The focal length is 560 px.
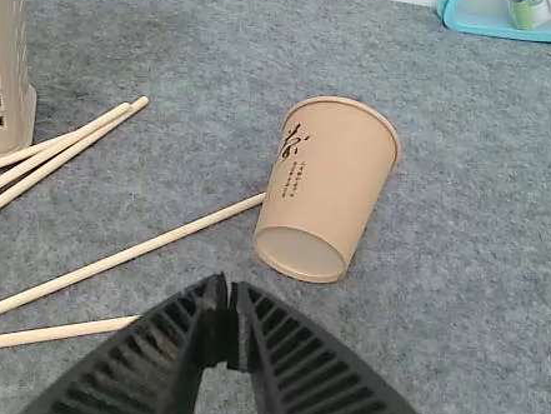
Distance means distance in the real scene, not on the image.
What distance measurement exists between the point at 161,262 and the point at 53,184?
0.258ft

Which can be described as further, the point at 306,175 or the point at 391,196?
the point at 391,196

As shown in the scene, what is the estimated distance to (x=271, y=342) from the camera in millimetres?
109

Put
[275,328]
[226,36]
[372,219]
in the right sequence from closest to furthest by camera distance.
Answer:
[275,328] < [372,219] < [226,36]

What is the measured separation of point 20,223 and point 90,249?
4.0 cm

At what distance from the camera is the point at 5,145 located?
319mm

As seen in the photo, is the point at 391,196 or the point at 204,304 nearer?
the point at 204,304

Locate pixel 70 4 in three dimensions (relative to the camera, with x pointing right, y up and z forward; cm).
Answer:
(-15.7, 15.5, 42.5)

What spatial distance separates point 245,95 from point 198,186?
0.318 ft

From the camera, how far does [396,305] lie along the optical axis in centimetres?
33.8

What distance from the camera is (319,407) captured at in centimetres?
9.1

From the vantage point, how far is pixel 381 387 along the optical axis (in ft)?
0.31

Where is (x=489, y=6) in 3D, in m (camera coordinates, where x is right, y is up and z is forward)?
(0.217, 0.203, 0.567)

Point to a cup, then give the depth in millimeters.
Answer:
[325,188], 302 millimeters

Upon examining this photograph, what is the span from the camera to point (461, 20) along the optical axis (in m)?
0.57

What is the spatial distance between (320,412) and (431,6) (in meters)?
0.56

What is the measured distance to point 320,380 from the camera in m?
0.10

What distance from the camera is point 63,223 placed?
0.31m
